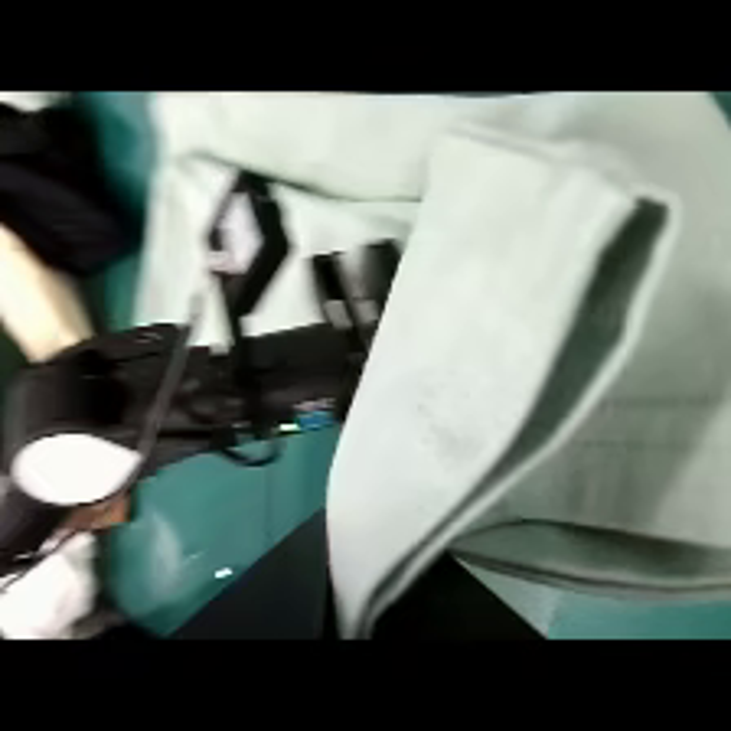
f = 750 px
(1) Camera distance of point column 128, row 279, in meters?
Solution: 0.657
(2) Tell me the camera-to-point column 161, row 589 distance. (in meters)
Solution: 0.723
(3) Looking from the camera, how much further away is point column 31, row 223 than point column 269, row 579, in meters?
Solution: 0.514
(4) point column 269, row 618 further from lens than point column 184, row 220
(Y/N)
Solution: N
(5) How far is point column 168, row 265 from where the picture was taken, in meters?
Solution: 0.614
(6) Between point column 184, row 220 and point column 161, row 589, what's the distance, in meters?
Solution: 0.353
